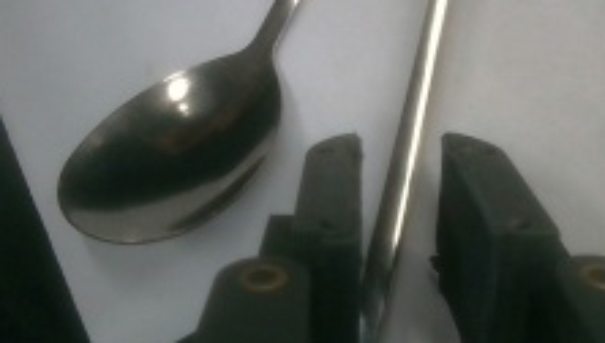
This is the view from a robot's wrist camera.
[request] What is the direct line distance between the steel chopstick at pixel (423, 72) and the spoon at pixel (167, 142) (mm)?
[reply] around 54mm
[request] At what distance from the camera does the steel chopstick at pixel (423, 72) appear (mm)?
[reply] around 123mm
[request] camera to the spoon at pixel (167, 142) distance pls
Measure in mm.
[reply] around 119mm
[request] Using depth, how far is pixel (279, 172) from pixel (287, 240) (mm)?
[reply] around 45mm
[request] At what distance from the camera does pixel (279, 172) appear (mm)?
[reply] around 124mm
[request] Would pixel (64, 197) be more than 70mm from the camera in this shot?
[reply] yes
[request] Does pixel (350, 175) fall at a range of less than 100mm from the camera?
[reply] yes
